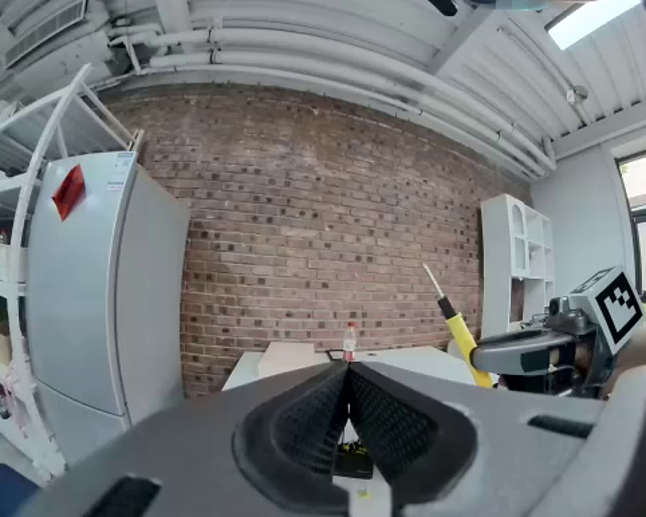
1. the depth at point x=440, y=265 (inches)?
about 53.5 in
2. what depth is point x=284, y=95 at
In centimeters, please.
about 124.6 cm
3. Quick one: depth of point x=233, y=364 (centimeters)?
about 103.4 cm
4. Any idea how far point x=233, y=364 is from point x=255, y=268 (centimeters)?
about 56.9 cm
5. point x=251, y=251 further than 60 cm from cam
yes
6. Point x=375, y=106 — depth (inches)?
about 54.0 in
